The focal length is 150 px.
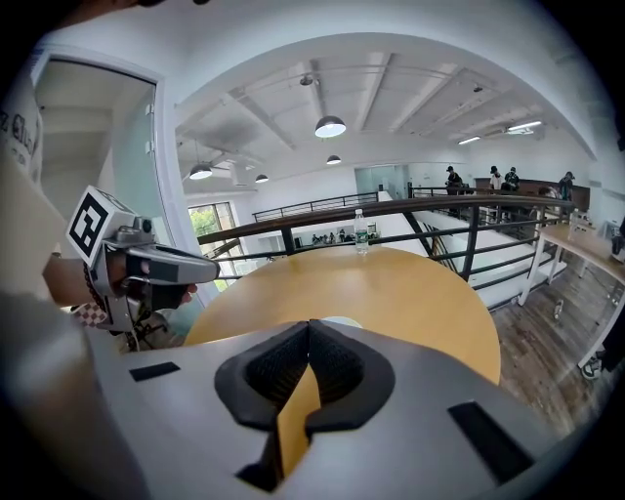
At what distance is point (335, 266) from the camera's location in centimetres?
68.3

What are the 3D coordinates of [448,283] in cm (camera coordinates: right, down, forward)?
(46.6, 12.9, 39.3)

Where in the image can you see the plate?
[337,319]

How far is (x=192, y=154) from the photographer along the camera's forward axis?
3201 millimetres

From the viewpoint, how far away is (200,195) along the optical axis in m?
3.822

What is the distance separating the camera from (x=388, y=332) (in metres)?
0.305

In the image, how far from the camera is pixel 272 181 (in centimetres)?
613.6

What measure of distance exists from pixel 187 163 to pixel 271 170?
3333 mm

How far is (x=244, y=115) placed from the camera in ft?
8.885

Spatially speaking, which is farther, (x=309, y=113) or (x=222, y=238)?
(x=309, y=113)

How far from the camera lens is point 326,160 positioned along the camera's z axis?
5476 mm

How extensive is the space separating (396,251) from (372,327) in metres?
0.495

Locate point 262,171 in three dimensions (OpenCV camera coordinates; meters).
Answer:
(-2.223, -3.281, 5.887)

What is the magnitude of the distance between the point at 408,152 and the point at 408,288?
273.23 inches

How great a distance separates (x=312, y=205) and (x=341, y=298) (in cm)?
615.7

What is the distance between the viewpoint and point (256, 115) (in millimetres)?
2744

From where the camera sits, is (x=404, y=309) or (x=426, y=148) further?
(x=426, y=148)

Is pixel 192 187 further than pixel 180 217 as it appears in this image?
Yes
